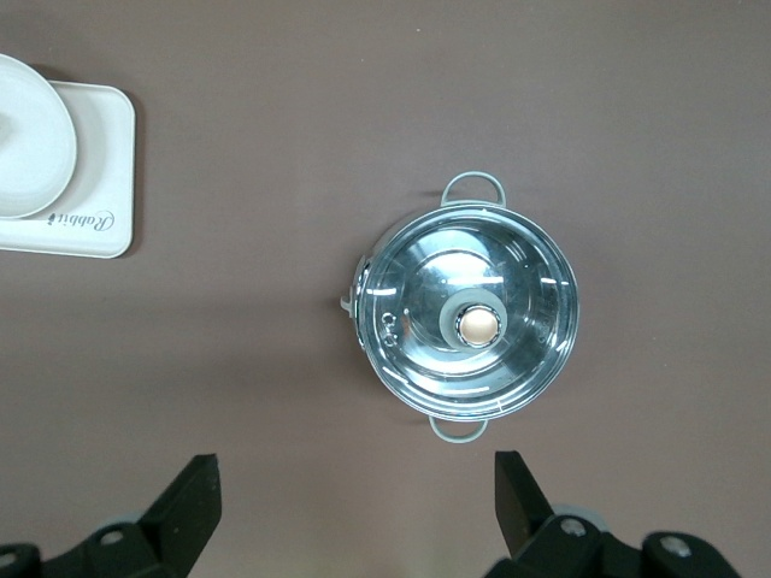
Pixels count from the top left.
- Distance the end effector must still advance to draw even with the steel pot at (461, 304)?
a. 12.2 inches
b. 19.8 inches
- a. 12.2 inches
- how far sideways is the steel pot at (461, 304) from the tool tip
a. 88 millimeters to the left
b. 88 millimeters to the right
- b. 88 millimeters to the right
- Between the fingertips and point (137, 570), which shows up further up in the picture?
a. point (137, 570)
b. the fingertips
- b. the fingertips
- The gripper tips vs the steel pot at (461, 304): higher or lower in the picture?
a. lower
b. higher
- a. lower
